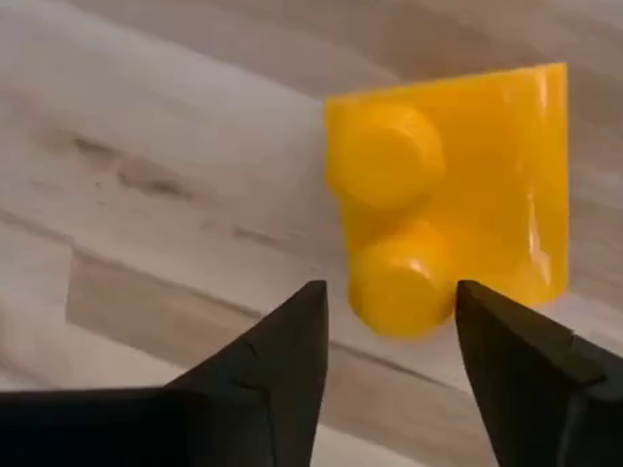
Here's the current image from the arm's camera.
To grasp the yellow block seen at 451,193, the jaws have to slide right.
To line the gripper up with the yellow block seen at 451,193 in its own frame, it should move 13 millimeters right and 23 millimeters up.
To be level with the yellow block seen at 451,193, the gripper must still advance 10 millimeters.
